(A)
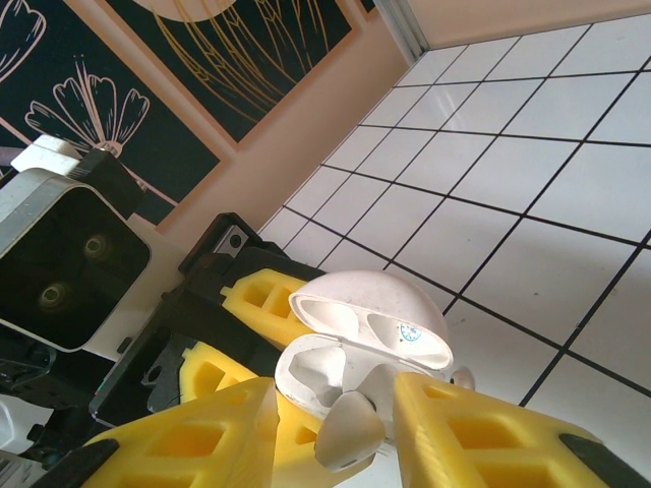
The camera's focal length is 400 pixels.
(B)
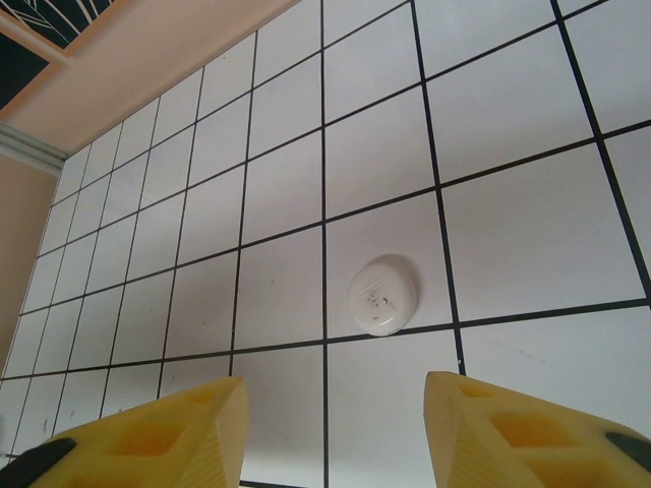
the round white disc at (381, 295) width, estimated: 0.05 meters.
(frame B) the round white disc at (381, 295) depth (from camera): 0.26 meters.
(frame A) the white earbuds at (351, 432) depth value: 0.09 meters.
